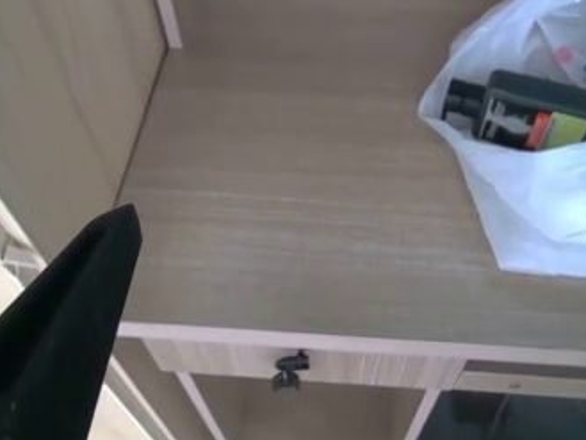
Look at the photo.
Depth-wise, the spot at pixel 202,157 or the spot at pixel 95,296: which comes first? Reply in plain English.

Looking at the spot at pixel 202,157 and the spot at pixel 95,296, the camera sits closer to the spot at pixel 95,296.

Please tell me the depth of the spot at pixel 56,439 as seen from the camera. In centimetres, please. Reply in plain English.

Relative to the camera, the spot at pixel 56,439 sits at a depth of 9.1 cm.

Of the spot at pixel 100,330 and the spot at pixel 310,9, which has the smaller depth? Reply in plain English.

Weighing the spot at pixel 100,330 against the spot at pixel 310,9 for camera distance, the nearer is the spot at pixel 100,330.

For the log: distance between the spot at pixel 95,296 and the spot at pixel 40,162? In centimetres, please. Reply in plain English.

The segment joining the spot at pixel 95,296 and the spot at pixel 40,162 has a length of 31.4 cm.

